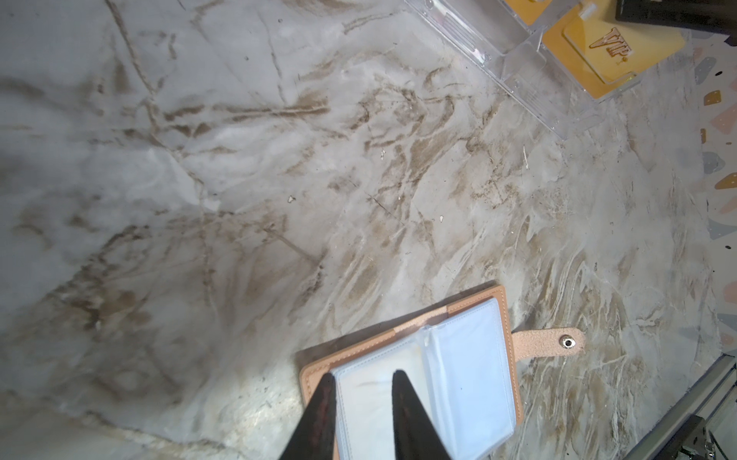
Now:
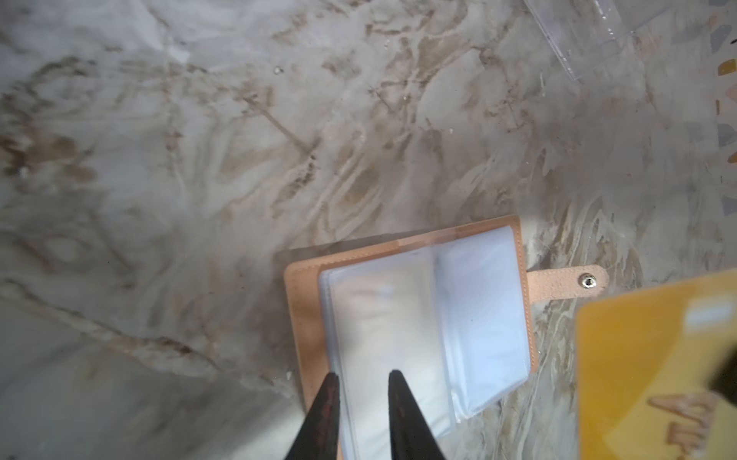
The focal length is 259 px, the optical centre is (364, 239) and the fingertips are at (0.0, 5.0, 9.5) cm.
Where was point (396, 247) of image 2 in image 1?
[393, 334]
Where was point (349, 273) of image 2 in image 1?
[353, 368]
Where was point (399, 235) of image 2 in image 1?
[395, 321]
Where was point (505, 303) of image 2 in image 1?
[491, 368]
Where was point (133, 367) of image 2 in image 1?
out of view
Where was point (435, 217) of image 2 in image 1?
[428, 298]
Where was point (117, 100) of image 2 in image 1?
[165, 253]
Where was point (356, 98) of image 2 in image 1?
[357, 208]
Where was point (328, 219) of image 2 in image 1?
[335, 318]
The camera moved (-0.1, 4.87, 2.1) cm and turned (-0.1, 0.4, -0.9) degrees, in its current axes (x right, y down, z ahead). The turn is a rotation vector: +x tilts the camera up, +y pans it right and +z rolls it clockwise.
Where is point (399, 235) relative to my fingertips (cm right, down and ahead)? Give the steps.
In image 1: (395, 321)
Lens distortion: small, but non-square pixels can throw off triangulation
Depth ≈ 13.8 cm
Right of the camera = (x − centre x) × depth / focal length = (399 − 364) × 13.8 / 259 = 1.9 cm
Down from the camera = (y − centre y) × depth / focal length = (235 − 239) × 13.8 / 259 = -0.2 cm
From the fingertips = (right, down, depth) − fingertips = (1.9, -0.2, 13.8) − (0.0, 5.0, 9.5) = (1.9, -5.2, 4.3) cm
Between the fingers? no
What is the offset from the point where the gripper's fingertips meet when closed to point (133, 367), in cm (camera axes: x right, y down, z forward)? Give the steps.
In image 1: out of view, so can't triangulate
Depth ≈ 8.9 cm
Right of the camera ≈ -7.9 cm
Down from the camera ≈ 4.1 cm
From the fingertips = (right, down, depth) − fingertips = (-7.9, 4.1, 8.9) − (0.0, 5.0, 9.5) = (-7.9, -0.9, -0.6) cm
Between the fingers? no
